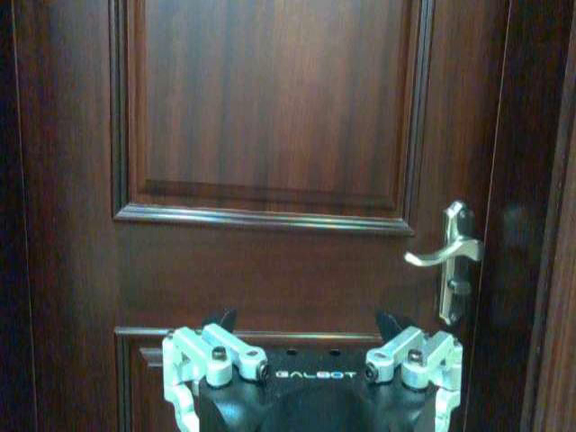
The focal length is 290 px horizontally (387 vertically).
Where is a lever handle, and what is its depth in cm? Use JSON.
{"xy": [471, 247], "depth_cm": 40.3}
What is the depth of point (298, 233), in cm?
41.1
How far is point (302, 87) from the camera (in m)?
0.384
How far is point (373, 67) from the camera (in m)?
0.390
